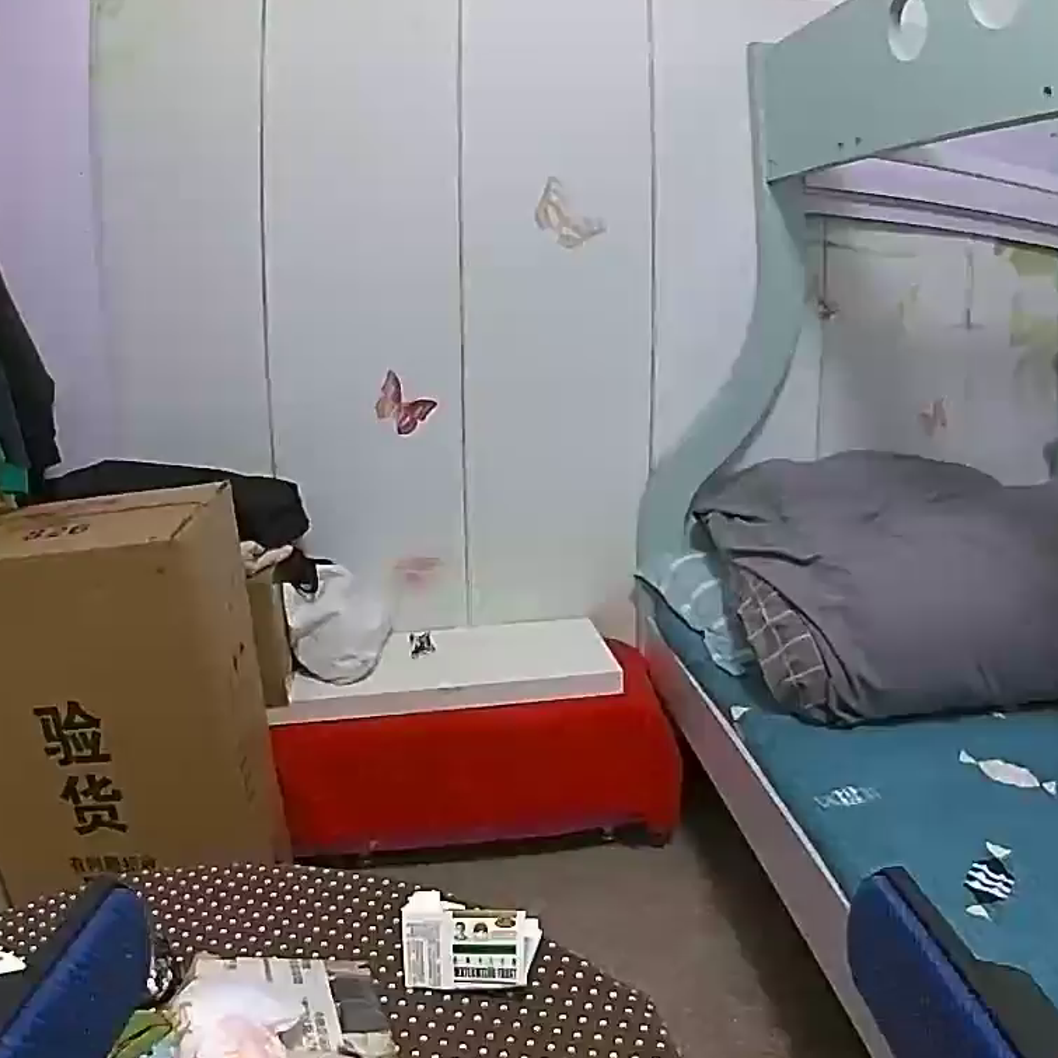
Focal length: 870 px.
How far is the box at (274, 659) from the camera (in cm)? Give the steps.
Physical span: about 24.3 cm
Endpoints: (262, 576), (281, 705)
Span in the image = sqrt((281 - 262)^2 + (705 - 576)^2) = 130 px
Distance from the camera = focal length * physical span / span in the image = 870 * 24.3 / 130 = 162.6 cm
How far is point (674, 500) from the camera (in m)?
1.828
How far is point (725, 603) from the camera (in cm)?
164.0
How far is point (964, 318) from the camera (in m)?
1.746
